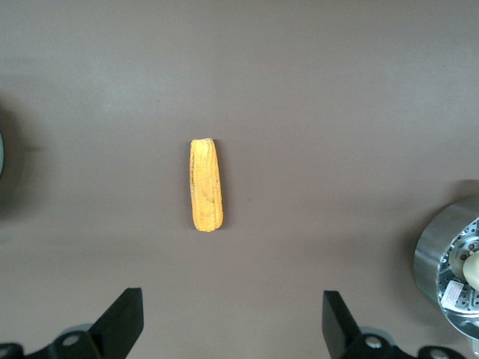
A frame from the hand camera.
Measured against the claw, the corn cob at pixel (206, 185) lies left.
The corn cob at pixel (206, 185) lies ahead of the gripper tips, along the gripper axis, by 33.7 centimeters.
